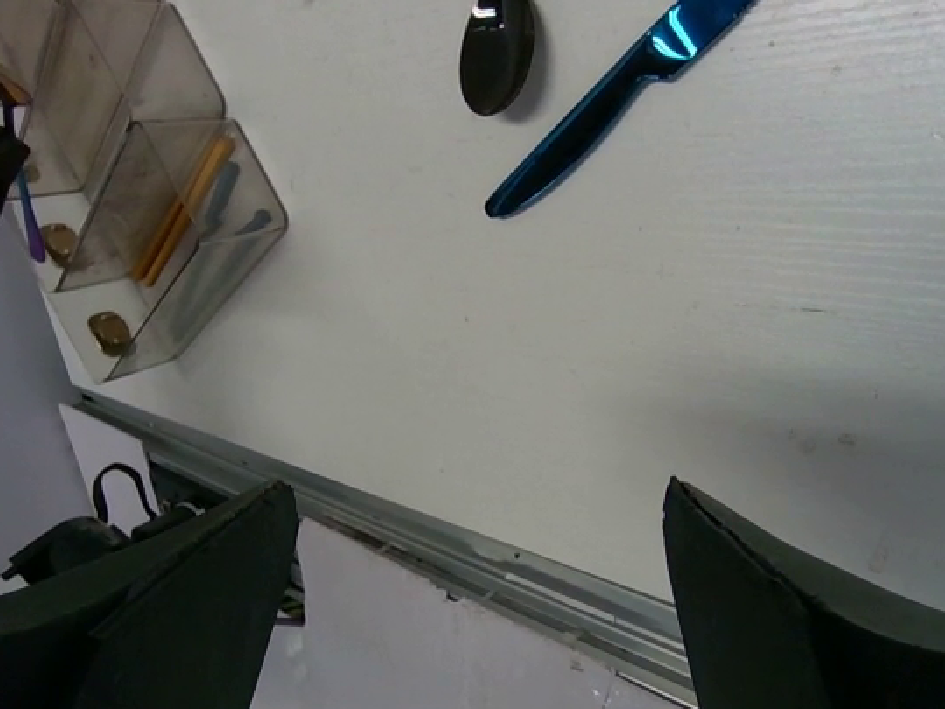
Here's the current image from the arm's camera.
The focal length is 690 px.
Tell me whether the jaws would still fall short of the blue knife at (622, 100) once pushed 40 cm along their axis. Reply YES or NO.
NO
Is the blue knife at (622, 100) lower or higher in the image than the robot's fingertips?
higher
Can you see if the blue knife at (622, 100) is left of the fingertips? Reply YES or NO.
NO
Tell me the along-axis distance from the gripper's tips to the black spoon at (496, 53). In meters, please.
0.21
